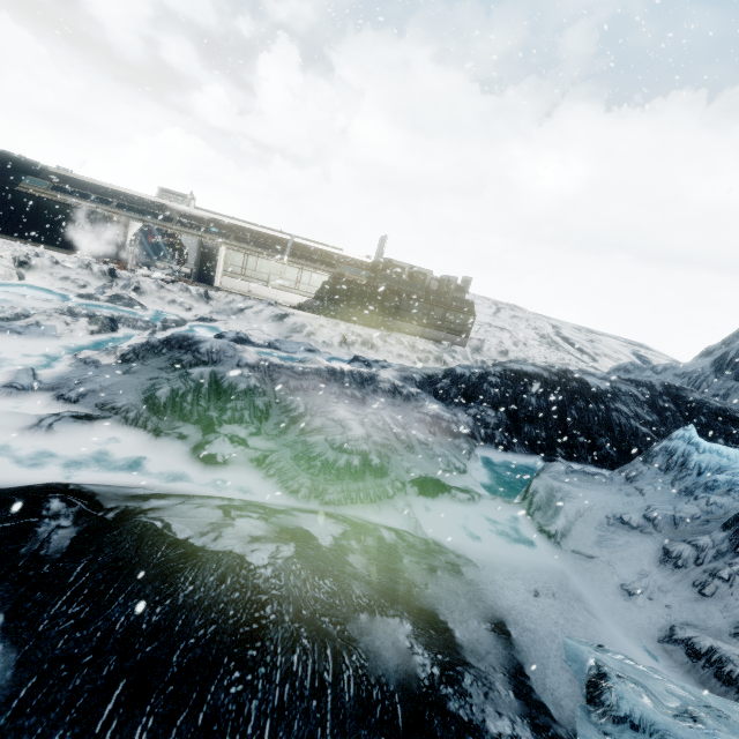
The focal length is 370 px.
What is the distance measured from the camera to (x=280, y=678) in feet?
11.5

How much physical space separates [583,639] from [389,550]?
3429 millimetres

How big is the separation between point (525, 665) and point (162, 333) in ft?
53.2

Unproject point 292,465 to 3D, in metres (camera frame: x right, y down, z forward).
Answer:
(-1.70, 2.13, 8.16)

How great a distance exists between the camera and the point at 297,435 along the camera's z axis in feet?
30.2

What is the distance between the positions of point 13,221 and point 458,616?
30617 millimetres

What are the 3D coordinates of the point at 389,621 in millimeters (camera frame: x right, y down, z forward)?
(251, 3129, 4582)

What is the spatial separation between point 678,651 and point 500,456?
6.87 metres

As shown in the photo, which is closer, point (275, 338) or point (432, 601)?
point (432, 601)

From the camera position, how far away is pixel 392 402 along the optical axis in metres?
12.4

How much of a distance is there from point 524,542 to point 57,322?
16.1 metres

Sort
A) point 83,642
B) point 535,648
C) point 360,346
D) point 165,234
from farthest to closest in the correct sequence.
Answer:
1. point 165,234
2. point 360,346
3. point 535,648
4. point 83,642

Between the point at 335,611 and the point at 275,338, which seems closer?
the point at 335,611

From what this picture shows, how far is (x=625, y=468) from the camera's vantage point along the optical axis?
10.7 metres

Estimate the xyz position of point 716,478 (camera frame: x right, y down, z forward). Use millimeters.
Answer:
(7931, 2494, 8445)

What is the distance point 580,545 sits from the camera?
27.3ft

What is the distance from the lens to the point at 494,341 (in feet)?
114

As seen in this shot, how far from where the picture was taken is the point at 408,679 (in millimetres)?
4043

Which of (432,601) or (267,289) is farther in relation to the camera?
(267,289)

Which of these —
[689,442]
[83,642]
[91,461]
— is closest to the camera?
[83,642]

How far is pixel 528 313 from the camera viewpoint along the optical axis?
5528cm

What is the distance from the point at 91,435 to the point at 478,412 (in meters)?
12.0

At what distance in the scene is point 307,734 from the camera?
334 centimetres
